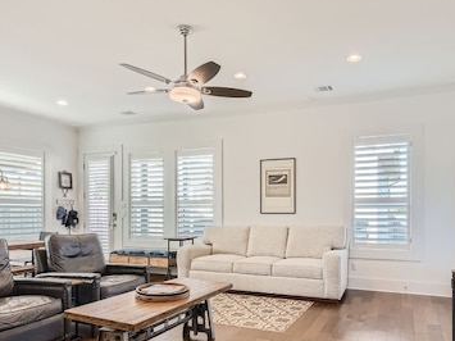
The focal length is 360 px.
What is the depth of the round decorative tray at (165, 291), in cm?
273.8
